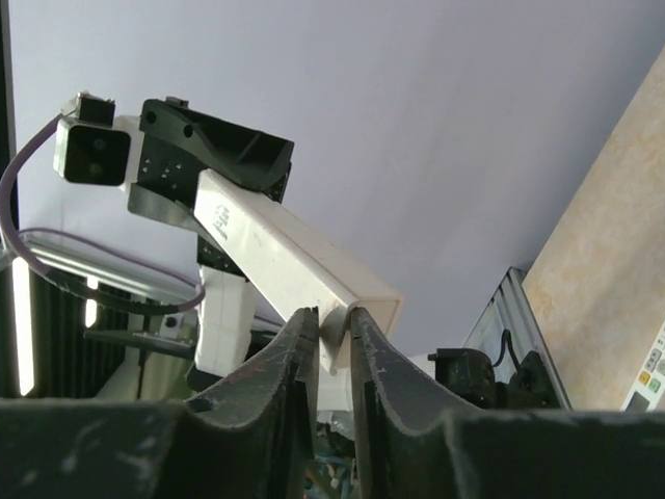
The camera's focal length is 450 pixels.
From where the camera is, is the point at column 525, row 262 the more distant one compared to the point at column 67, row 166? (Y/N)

Y

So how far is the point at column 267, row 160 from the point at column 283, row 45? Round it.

Close to 47 cm.

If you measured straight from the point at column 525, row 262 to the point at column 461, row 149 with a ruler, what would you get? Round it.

They're about 24 cm apart.

